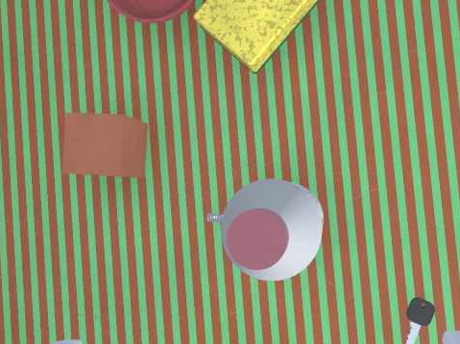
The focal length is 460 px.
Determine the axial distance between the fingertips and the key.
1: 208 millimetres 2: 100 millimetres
1

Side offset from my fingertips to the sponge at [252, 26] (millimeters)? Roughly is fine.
Left 6 millimetres

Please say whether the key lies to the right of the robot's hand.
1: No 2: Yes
2

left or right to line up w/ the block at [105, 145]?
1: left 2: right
1

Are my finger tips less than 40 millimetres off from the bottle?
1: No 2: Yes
1

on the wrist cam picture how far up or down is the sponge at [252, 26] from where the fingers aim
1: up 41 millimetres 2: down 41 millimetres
1

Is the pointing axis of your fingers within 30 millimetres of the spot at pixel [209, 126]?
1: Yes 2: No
2

